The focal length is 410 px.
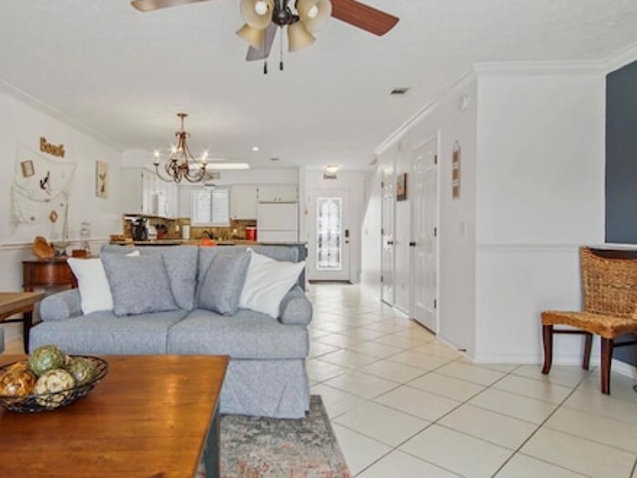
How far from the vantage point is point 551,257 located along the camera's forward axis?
3.58 meters

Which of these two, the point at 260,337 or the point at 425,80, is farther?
the point at 425,80

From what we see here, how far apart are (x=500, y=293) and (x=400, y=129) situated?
8.36 feet

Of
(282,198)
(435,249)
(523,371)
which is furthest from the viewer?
(282,198)

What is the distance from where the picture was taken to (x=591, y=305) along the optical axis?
11.0 ft

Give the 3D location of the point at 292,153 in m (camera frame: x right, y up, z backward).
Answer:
(-0.47, 1.42, -6.89)

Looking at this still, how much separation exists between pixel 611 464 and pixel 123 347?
8.08ft

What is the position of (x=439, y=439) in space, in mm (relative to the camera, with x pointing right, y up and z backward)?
(601, -1023, -2207)

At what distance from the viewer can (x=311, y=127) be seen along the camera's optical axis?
5183 mm

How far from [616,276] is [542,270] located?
0.47 metres

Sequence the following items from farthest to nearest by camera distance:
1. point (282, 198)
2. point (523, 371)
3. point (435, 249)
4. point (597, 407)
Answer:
point (282, 198) > point (435, 249) > point (523, 371) > point (597, 407)

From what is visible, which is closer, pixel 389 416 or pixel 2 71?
pixel 389 416

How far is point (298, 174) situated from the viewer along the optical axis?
8.41 m

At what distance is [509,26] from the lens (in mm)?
2790

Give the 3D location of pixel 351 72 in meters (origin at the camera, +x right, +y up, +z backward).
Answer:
(0.25, 1.35, -3.42)

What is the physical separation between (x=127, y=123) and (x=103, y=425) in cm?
445

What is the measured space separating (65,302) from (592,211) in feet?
13.0

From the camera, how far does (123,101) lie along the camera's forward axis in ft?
12.9

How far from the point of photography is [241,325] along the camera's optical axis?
234cm

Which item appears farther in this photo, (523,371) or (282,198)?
(282,198)

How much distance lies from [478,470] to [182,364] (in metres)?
1.39

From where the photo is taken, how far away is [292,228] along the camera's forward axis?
832 cm

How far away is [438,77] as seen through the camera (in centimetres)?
363
